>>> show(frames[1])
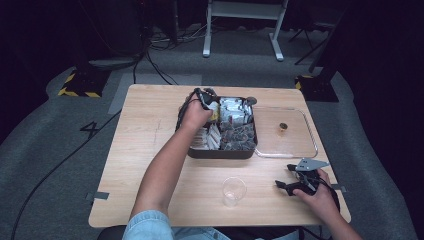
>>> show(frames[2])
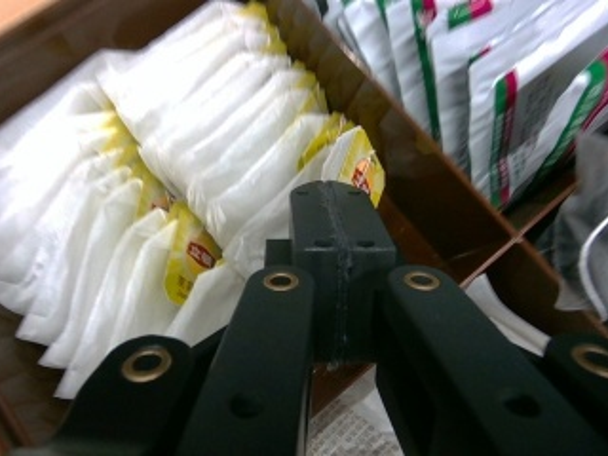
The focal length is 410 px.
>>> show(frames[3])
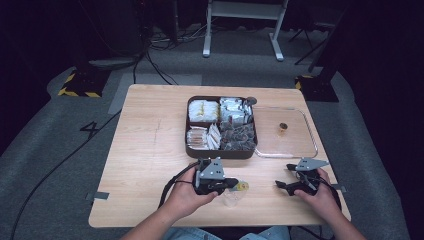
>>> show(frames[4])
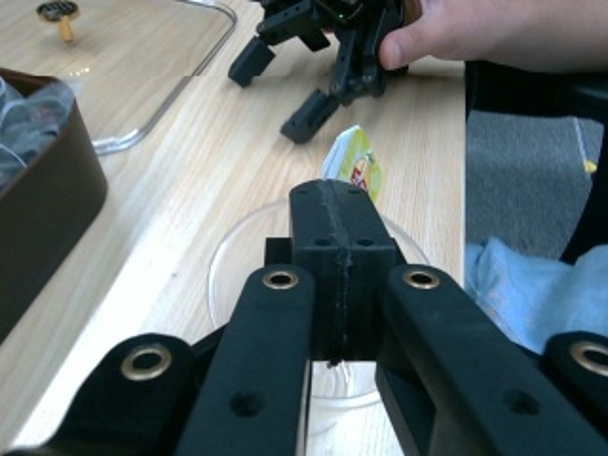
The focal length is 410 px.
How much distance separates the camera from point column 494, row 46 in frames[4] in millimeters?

315 mm

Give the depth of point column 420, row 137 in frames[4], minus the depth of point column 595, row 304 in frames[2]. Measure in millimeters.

219 mm

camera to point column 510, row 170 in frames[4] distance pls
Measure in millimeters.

1289 mm

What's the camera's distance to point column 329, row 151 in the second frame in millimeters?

133 mm

